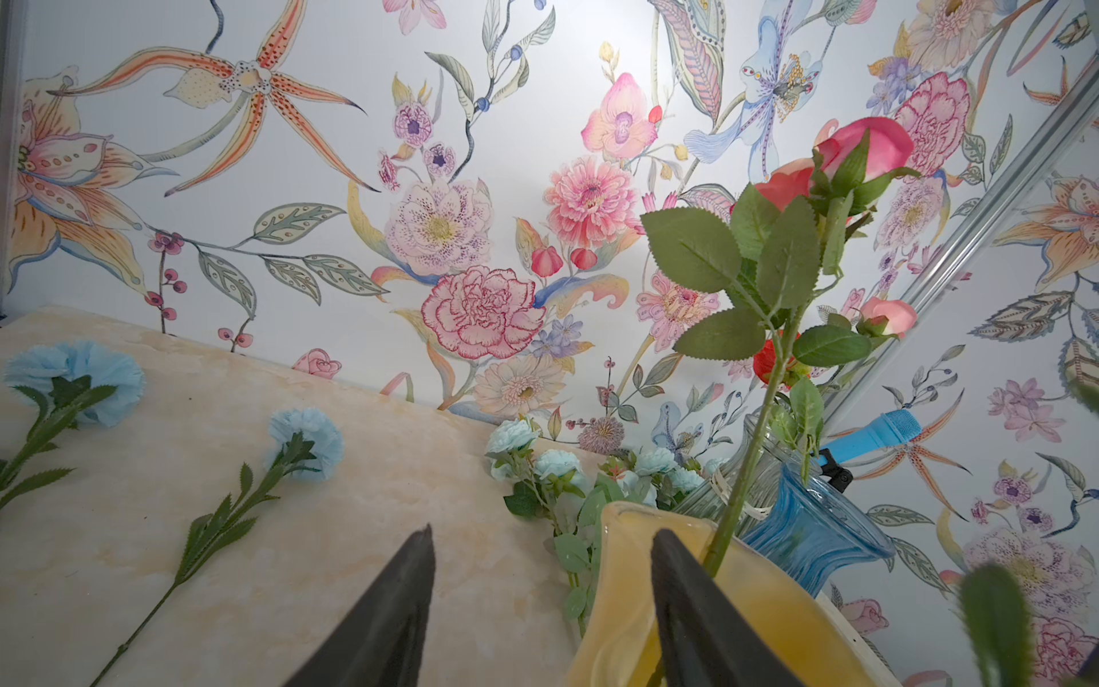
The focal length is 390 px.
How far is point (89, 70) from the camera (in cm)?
31.7
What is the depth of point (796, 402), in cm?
42.2
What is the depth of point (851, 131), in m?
0.248
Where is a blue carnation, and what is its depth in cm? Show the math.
Location: (307, 421)
Edge pixels: (293, 410), (328, 478)
Size in the image = sqrt((328 - 293)^2 + (478 - 410)^2) = 76 px
True size: about 6.6 cm
Distance from the camera = focal length * true size / size in the image = 390 * 6.6 / 76 = 33.9 cm
